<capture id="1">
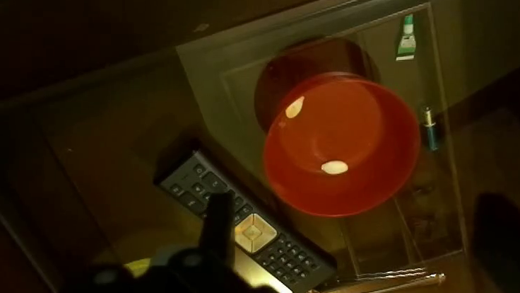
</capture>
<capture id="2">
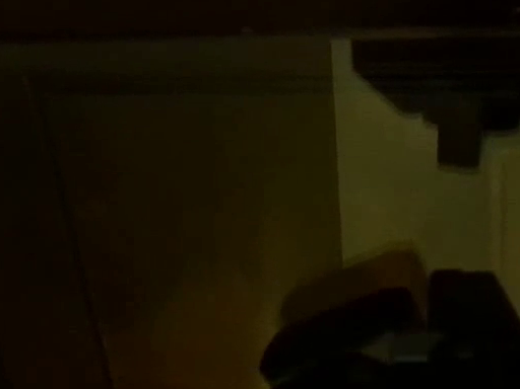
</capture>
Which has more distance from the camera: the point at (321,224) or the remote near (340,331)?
point at (321,224)
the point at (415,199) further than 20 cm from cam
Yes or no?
yes
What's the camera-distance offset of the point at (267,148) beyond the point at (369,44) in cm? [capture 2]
11.5
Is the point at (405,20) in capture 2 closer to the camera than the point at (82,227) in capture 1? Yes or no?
yes
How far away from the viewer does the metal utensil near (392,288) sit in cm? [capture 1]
63.8
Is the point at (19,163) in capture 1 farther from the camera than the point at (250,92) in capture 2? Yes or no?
yes
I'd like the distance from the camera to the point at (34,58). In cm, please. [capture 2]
22.4
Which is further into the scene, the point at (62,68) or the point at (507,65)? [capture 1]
point at (507,65)
